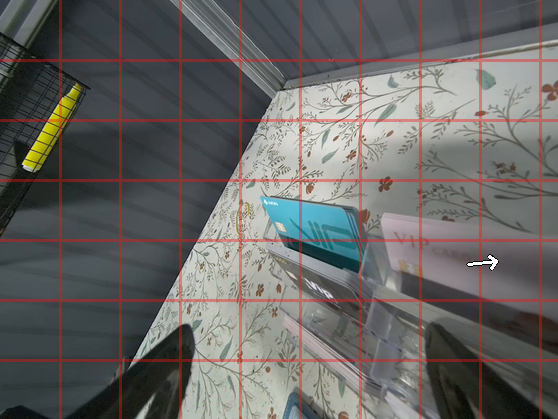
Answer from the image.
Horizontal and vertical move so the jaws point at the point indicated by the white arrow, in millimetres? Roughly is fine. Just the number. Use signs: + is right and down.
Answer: 67, -33
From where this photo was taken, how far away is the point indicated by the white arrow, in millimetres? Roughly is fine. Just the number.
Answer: 84
